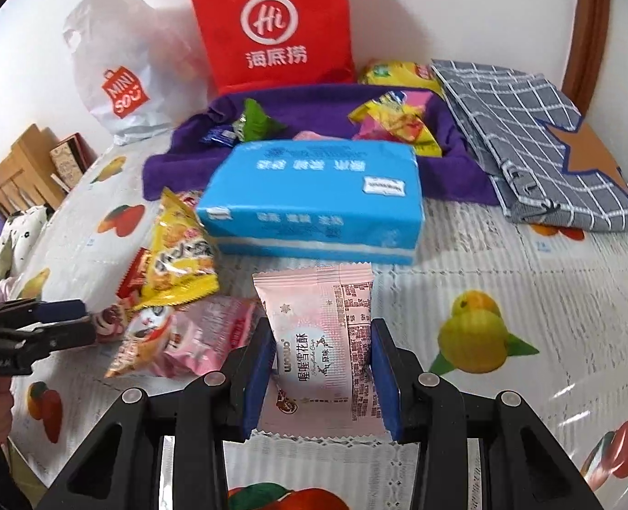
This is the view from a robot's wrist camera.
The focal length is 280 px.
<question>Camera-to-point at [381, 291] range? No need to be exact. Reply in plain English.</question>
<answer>The point at [381, 291] sits about 0.19 m away.</answer>
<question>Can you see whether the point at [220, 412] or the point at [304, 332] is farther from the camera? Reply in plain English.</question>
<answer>The point at [304, 332] sits farther back.</answer>
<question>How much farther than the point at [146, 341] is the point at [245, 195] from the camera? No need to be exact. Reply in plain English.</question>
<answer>Roughly 0.05 m farther from the camera.</answer>
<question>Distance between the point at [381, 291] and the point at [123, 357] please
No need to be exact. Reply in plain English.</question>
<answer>Best guess: 0.17 m.</answer>
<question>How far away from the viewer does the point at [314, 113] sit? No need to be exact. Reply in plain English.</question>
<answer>It's 0.37 m away.</answer>
